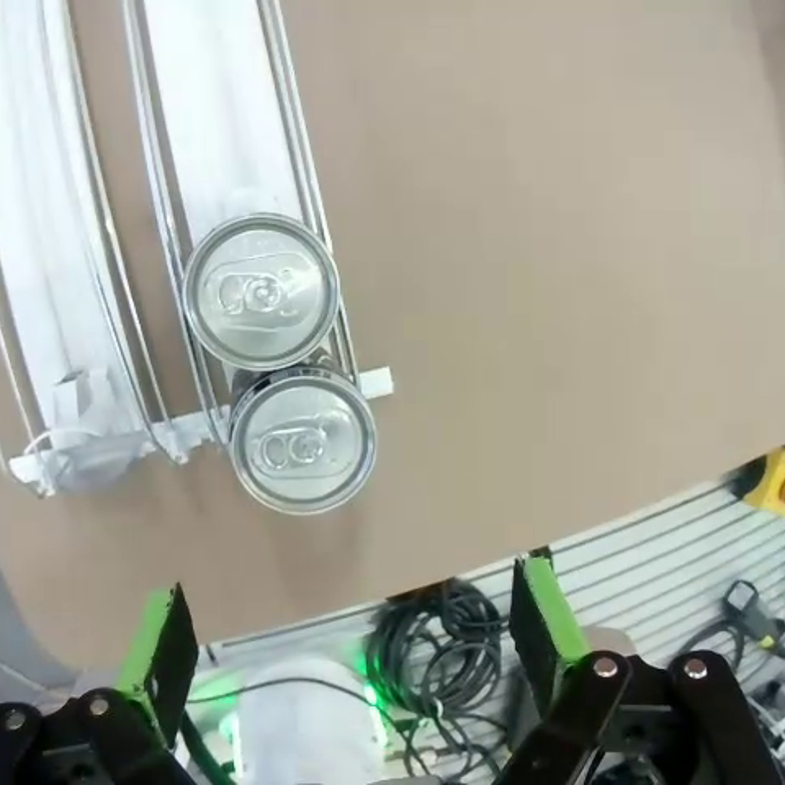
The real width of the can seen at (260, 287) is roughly 0.05 m.
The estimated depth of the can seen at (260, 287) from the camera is 0.20 m.
